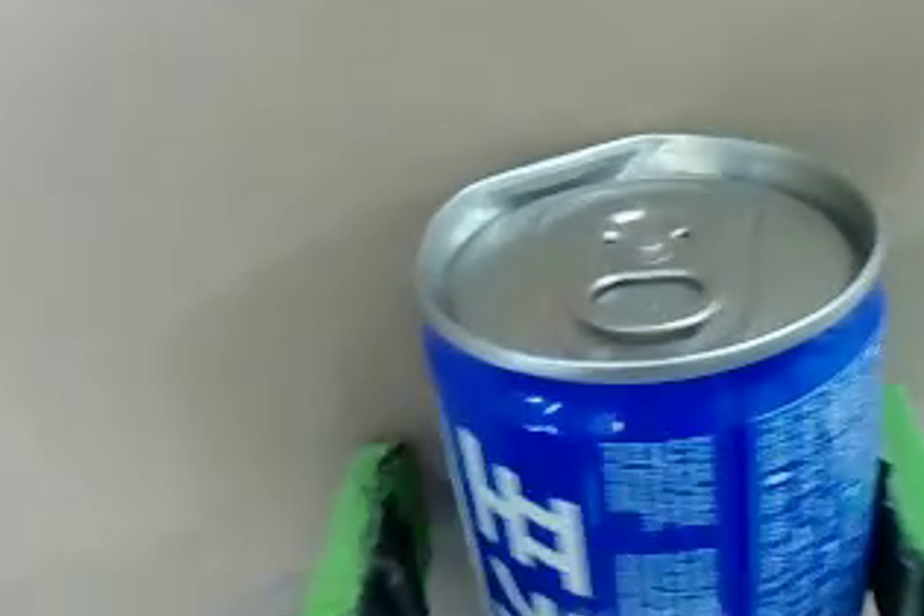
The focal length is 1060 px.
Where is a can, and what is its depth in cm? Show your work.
Pixel: (655, 309)
Opposite edges: (459, 500), (876, 448)
Size in the image = sqrt((876 - 459)^2 + (500 - 448)^2) = 420 px
Actual size: about 4.7 cm
Depth = focal length * actual size / size in the image = 1060 * 4.7 / 420 = 11.9 cm
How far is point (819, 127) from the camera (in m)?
0.143
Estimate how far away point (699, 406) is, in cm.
10.0
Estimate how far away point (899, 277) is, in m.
0.156
